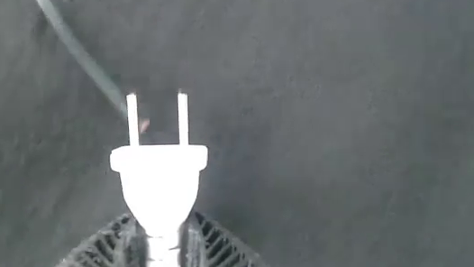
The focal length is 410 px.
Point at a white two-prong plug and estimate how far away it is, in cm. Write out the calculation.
Location: (159, 174)
Opposite edges: (119, 175), (197, 194)
Span in the image = sqrt((197 - 119)**2 + (194 - 175)**2) = 80 px
Real span ~ 2.3 cm
Depth = focal length * real span / span in the image = 410 * 2.3 / 80 = 11.8 cm
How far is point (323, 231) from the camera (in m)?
0.162
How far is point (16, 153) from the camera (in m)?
0.157
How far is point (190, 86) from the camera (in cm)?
15.7
